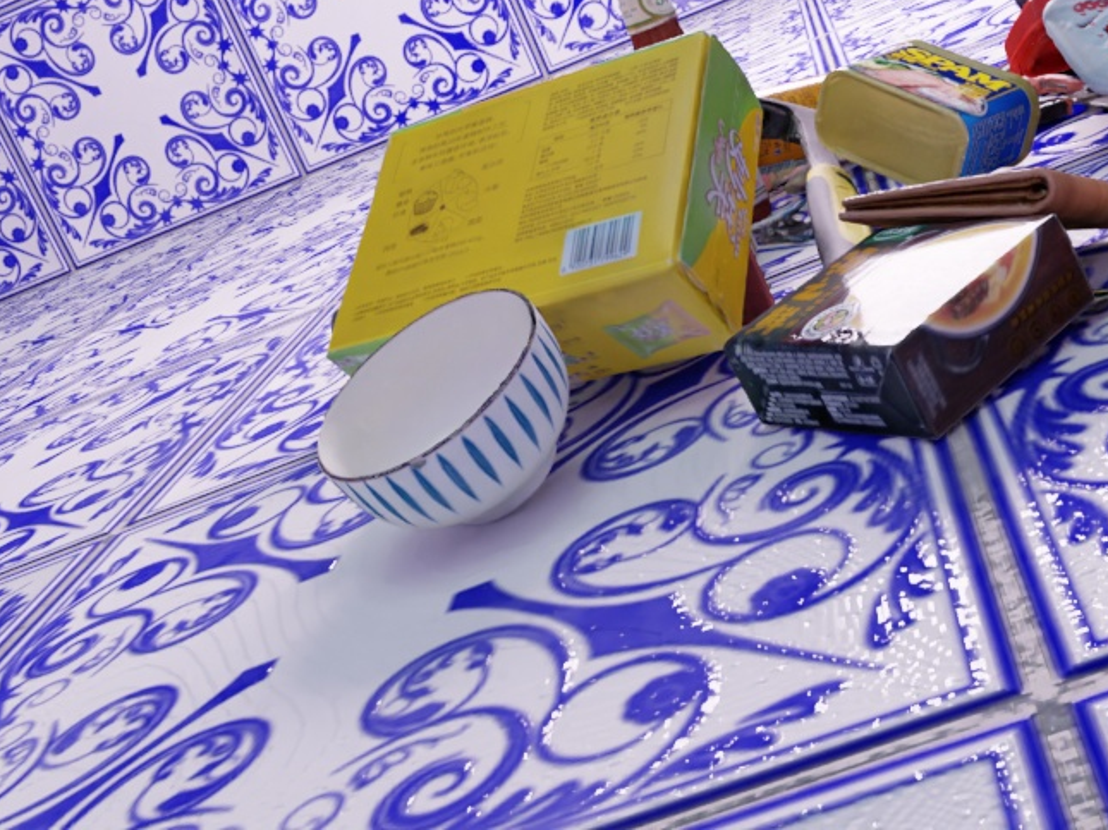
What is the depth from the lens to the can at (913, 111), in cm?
89.7
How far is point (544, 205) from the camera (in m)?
0.775
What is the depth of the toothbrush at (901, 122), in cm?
104.9
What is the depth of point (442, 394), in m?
0.670
